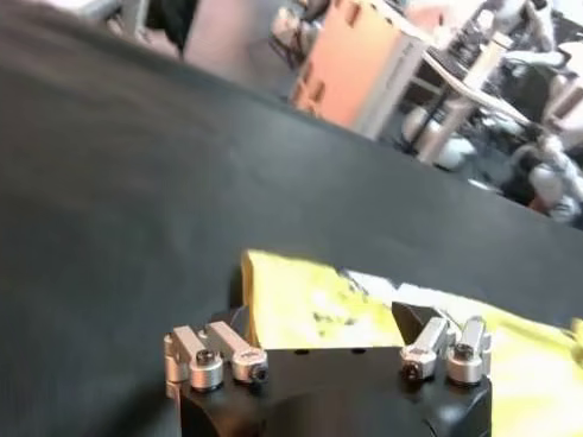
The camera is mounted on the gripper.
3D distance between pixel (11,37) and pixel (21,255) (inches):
11
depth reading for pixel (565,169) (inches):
65
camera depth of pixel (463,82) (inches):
55
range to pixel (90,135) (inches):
13
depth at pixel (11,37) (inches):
16
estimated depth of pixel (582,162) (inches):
73
